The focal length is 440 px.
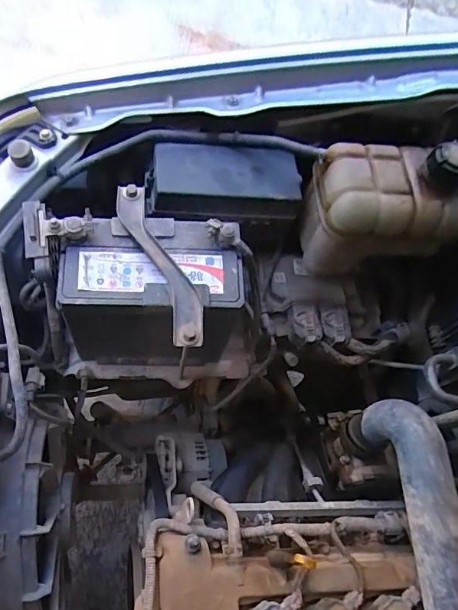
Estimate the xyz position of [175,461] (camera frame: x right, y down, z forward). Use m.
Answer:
(-0.096, 0.280, 0.740)

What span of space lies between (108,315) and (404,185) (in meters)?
0.434

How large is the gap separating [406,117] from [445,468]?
489 millimetres

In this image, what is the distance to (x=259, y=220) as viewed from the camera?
694 millimetres

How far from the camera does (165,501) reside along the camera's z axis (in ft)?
2.346

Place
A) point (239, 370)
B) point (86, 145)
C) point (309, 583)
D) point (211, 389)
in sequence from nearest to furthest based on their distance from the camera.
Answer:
point (309, 583) → point (86, 145) → point (239, 370) → point (211, 389)

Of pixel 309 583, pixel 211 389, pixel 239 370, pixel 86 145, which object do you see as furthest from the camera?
pixel 211 389

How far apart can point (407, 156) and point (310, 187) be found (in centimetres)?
12.8

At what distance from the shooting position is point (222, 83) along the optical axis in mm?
671

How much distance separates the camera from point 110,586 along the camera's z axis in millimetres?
1168

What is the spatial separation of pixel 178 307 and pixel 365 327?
1.349 ft

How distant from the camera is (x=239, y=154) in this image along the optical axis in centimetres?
69.3

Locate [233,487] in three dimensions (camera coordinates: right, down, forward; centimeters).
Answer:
(0.7, 30.0, 68.7)

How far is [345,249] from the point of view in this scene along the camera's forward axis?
0.673 meters

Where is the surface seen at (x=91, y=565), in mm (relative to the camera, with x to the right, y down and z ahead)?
(-409, 781, 1162)

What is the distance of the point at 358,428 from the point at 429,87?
0.484 metres

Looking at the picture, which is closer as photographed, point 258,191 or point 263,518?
point 263,518

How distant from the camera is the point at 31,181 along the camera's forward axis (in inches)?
23.51

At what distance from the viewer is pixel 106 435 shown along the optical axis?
0.941 metres

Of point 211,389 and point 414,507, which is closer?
point 414,507

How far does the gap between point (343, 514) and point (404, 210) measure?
42.2 centimetres

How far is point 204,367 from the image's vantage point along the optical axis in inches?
28.17
